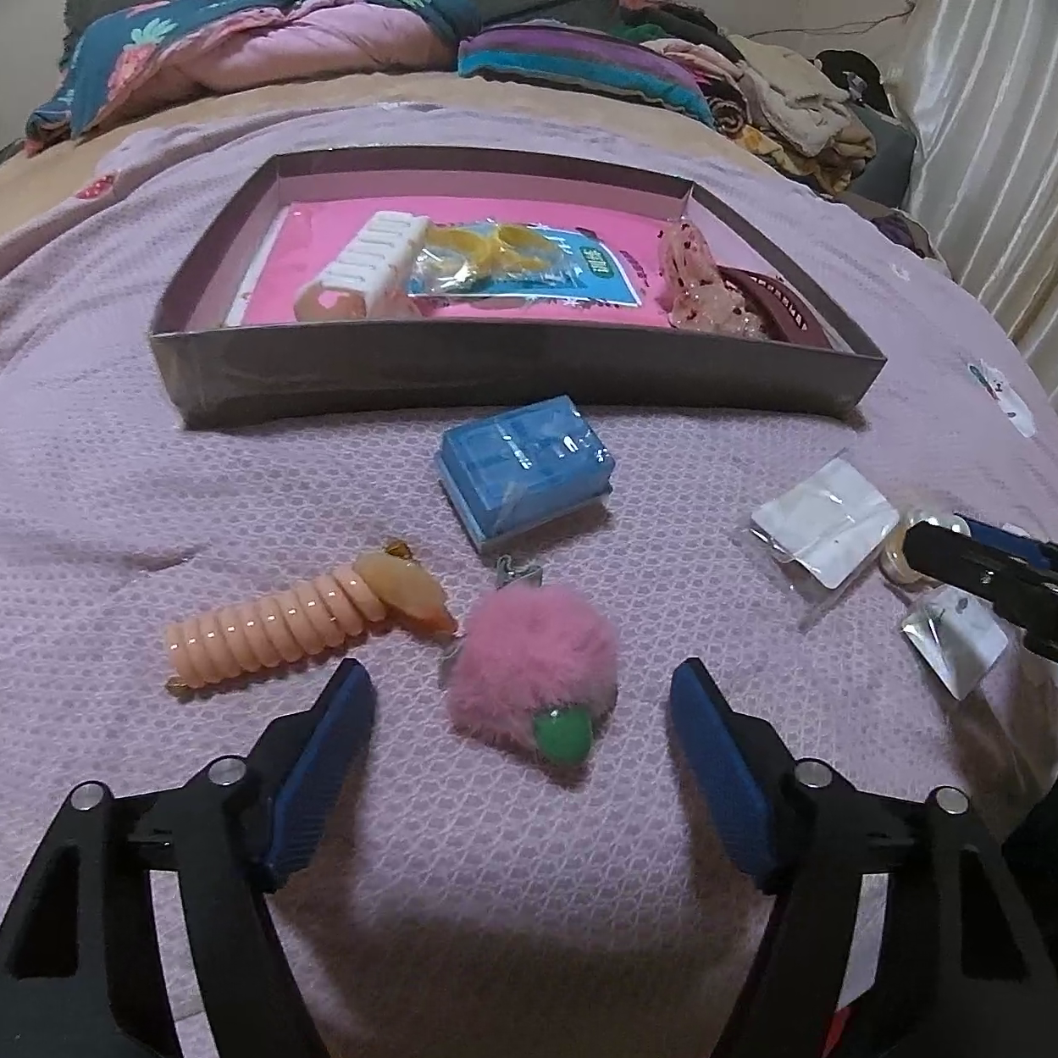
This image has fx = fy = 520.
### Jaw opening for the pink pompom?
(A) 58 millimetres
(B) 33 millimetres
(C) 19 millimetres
(B) 33 millimetres

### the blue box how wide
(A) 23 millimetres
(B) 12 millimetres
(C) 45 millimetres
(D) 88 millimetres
(C) 45 millimetres

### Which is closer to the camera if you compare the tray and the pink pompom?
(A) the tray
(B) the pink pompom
(B) the pink pompom

